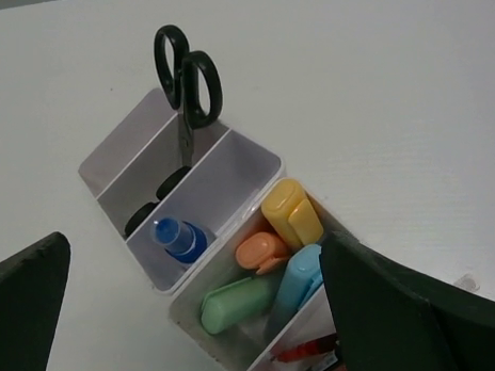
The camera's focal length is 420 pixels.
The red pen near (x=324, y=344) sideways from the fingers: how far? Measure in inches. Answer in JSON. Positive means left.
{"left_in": -3.2}
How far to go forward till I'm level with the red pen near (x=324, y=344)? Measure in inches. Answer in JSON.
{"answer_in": 0.6}
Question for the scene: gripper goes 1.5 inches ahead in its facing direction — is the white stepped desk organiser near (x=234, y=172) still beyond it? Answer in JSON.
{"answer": true}
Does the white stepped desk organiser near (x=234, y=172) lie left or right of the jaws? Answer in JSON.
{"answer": "right"}
